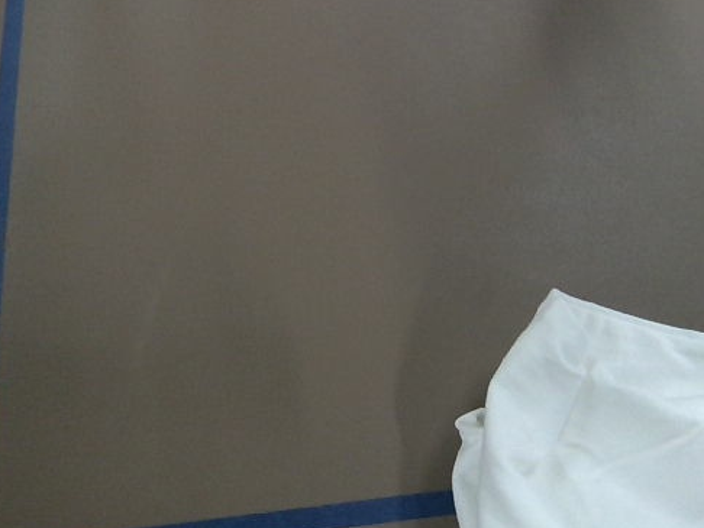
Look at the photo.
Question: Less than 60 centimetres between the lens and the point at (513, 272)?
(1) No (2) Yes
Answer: 2

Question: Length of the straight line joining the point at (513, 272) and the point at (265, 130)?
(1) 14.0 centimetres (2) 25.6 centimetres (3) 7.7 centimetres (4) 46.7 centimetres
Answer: 1

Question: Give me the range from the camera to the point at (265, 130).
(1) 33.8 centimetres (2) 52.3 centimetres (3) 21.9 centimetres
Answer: 1

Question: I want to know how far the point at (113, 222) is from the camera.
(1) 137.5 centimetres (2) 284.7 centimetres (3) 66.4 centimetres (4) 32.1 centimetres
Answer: 4

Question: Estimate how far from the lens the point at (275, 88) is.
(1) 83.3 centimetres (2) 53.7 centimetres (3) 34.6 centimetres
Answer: 3

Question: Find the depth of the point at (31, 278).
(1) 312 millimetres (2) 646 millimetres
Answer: 1

